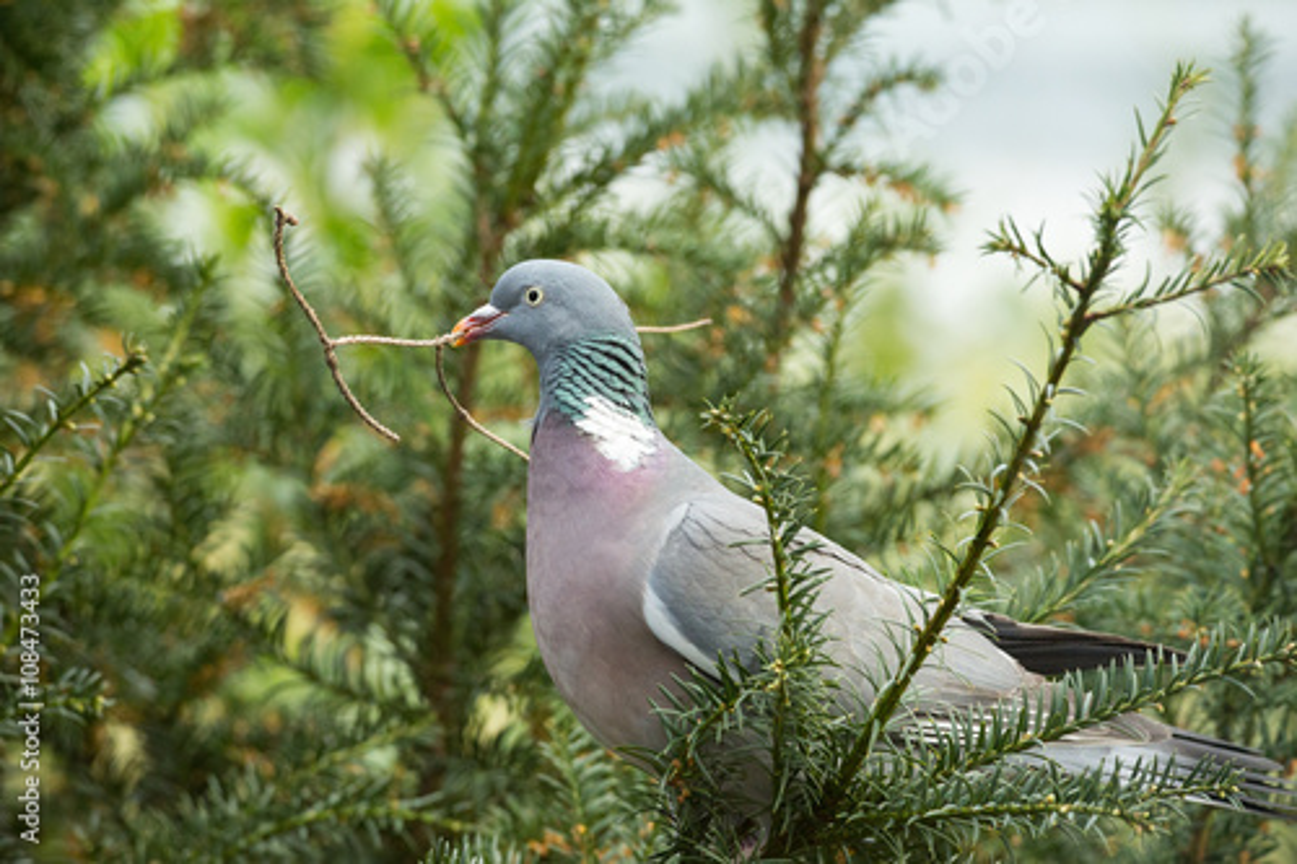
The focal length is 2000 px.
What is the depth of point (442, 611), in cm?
135.9
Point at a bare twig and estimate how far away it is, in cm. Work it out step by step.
Pixel: (395, 343)
Edge pixels: (276, 260), (696, 328)
Apparent size = √((696 − 276)² + (328 − 260)²) = 425 px
Physical size ≈ 21.0 cm
Depth = focal length × physical size / apparent size = 2000 × 21.0 / 425 = 98.8 cm
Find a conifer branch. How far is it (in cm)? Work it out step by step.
Pixel: (1033, 424)
Edge pixels: (831, 813), (1189, 66)
Apparent size = √((1189 − 831)² + (813 − 66)²) = 828 px
Physical size ≈ 34.3 cm
Depth = focal length × physical size / apparent size = 2000 × 34.3 / 828 = 82.9 cm
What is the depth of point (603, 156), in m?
1.366
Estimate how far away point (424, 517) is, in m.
1.376
